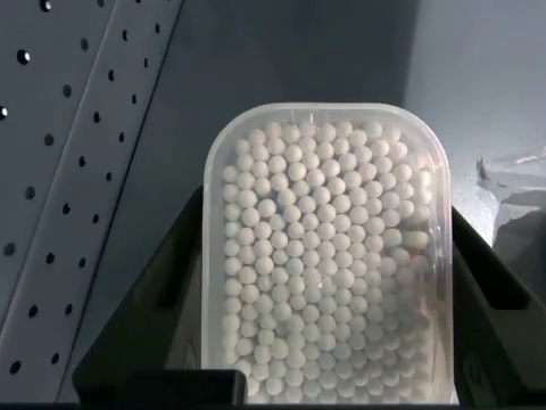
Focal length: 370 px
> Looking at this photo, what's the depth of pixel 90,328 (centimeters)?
20.0 centimeters
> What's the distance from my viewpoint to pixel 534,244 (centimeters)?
18.8 centimeters
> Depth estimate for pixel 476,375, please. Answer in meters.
0.084 meters
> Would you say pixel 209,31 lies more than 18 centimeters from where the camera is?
yes
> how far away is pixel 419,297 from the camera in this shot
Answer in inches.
3.9 inches
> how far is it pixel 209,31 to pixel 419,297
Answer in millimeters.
228 millimeters
